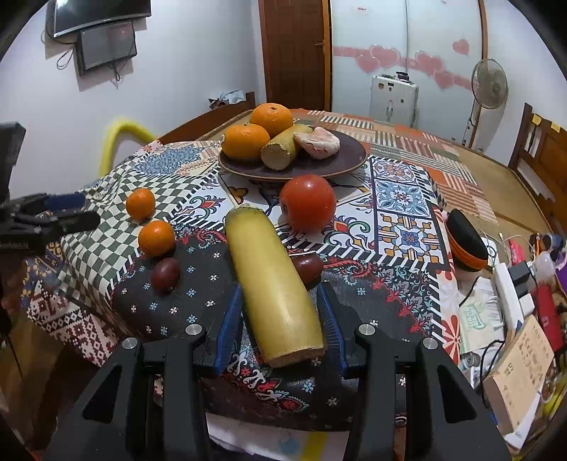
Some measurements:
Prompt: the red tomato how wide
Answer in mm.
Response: roughly 45 mm

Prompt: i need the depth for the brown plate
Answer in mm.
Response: roughly 260 mm

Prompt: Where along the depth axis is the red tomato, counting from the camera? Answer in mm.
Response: roughly 166 mm

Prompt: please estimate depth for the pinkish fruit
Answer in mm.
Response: roughly 239 mm

